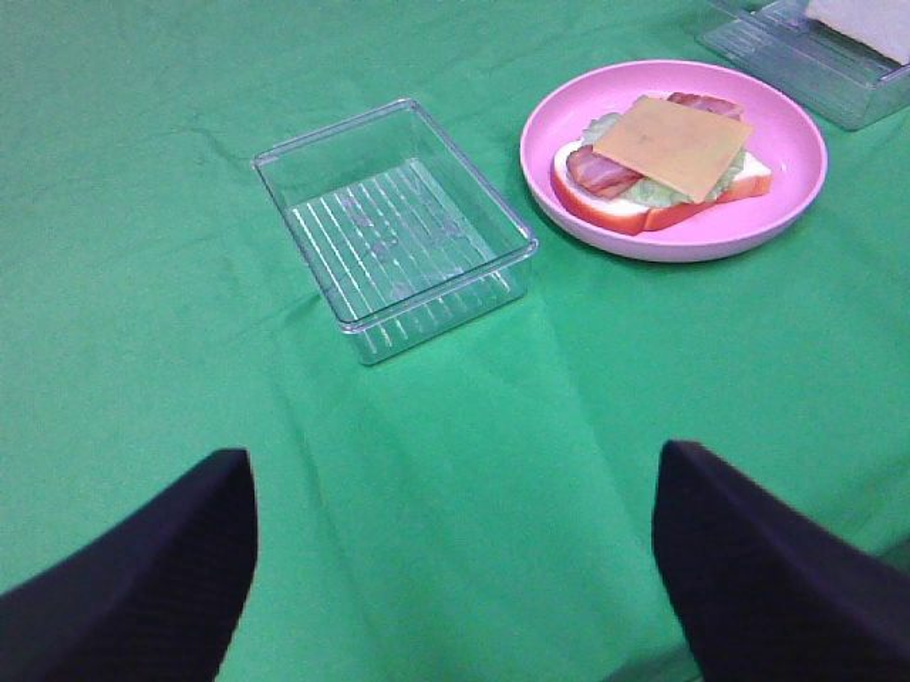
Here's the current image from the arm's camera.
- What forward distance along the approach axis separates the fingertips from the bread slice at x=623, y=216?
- approximately 14.4 inches
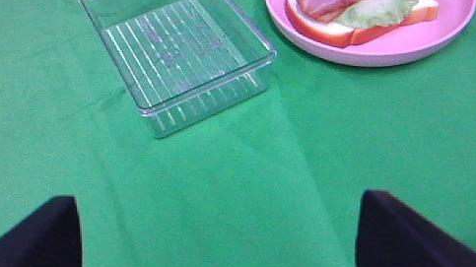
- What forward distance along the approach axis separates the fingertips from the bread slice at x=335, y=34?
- approximately 14.4 inches
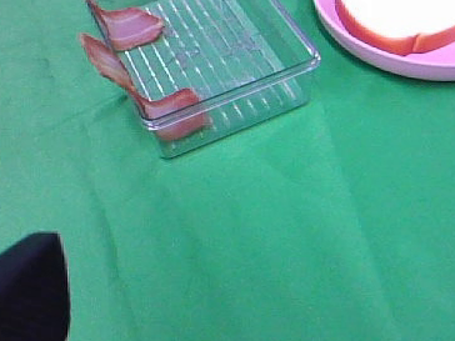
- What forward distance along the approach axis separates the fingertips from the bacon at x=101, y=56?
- approximately 11.0 inches
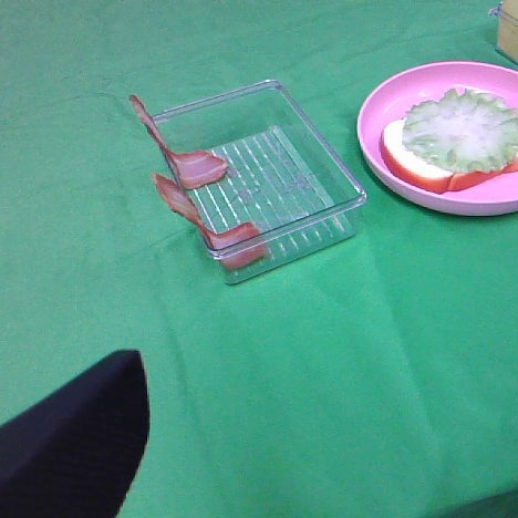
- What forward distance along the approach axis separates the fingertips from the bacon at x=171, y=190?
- approximately 11.2 inches
